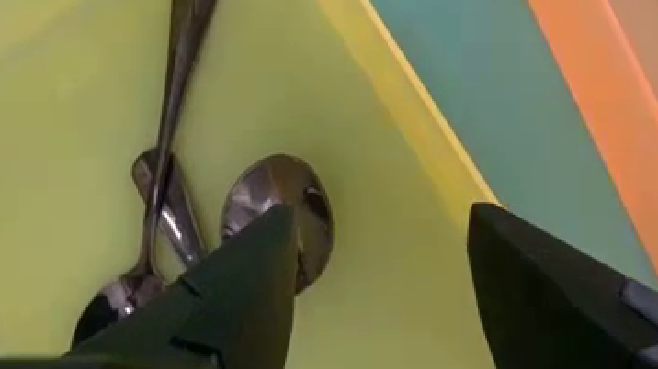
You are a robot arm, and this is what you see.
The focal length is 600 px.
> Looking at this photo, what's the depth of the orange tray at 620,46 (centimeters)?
14.6 cm
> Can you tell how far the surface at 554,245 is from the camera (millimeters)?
88 mm
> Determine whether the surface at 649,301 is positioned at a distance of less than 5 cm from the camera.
No
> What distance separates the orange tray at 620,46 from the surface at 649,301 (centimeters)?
9.6 cm
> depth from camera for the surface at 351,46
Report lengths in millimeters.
211 mm
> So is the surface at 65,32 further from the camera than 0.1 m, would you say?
Yes
